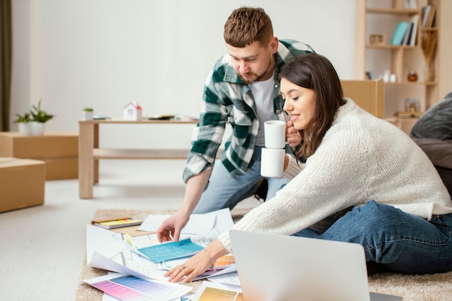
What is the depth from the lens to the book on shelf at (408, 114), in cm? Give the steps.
Edges: (394, 113), (422, 114)
Actual span across the view ≈ 28.0 cm
Span in pixels = √((422 - 394)² + (114 - 113)²) = 28 px
Focal length ≈ 550 px
Depth = focal length · actual span / span in pixels = 550 · 28.0 / 28 = 550.0 cm
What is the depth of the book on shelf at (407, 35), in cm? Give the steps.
Edges: (413, 22), (405, 45)
Actual span across the view ≈ 24.3 cm
Span in pixels = √((413 - 405)² + (45 - 22)²) = 24 px
Depth = focal length · actual span / span in pixels = 550 · 24.3 / 24 = 556.9 cm
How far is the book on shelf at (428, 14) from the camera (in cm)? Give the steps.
Edges: (429, 4), (427, 28)
Actual span across the view ≈ 23.5 cm
Span in pixels = √((429 - 427)² + (28 - 4)²) = 24 px
Depth = focal length · actual span / span in pixels = 550 · 23.5 / 24 = 538.5 cm
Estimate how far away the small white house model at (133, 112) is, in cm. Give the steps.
Edges: (133, 101), (132, 120)
Actual span across the view ≈ 12.2 cm
Span in pixels = √((133 - 132)² + (120 - 101)²) = 19 px
Depth = focal length · actual span / span in pixels = 550 · 12.2 / 19 = 353.2 cm
